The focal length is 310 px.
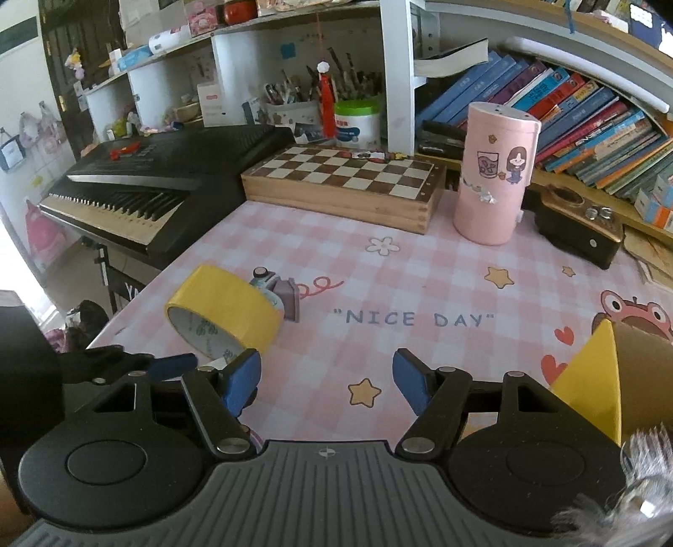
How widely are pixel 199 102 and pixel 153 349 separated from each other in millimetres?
791

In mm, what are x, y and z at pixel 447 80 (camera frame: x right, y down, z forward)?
(215, -349, 442)

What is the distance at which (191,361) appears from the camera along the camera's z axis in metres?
0.226

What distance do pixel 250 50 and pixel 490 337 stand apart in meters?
0.788

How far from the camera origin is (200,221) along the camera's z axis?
1.426 feet

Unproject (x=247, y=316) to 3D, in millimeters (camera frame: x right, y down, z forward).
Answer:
(-56, 27, 223)

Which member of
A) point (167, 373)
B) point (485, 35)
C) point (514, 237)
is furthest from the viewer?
point (485, 35)

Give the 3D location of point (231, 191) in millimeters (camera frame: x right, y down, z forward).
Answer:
(-148, -139, 470)

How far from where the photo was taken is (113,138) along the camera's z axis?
0.913 m

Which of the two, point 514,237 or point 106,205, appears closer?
point 514,237

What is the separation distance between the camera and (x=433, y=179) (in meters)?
0.392

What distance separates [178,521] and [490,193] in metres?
0.371

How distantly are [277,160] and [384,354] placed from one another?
1.194 feet

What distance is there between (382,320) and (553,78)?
47.3 centimetres

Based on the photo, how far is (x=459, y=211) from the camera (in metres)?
0.363

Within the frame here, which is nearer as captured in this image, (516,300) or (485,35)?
(516,300)

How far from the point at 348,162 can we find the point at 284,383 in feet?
1.114

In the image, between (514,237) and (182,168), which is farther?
(182,168)

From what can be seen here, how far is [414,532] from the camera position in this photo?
0.111ft

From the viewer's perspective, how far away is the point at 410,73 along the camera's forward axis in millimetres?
373

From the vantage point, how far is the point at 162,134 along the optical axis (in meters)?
0.722

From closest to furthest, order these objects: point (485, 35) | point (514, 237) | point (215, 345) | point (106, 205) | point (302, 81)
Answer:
1. point (215, 345)
2. point (514, 237)
3. point (485, 35)
4. point (106, 205)
5. point (302, 81)

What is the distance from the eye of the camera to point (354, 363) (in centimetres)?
25.7
